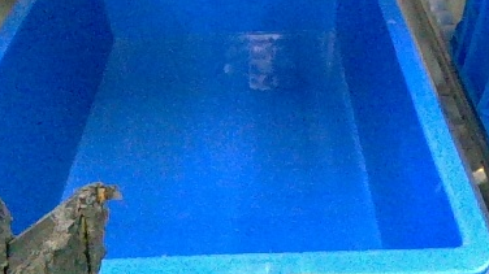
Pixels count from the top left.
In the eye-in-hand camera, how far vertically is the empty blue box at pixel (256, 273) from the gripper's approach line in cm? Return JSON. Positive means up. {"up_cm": -15.0}
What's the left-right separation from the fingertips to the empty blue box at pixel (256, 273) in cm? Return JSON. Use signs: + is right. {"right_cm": -2.2}
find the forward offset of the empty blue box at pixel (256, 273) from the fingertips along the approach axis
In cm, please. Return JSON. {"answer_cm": 11.1}
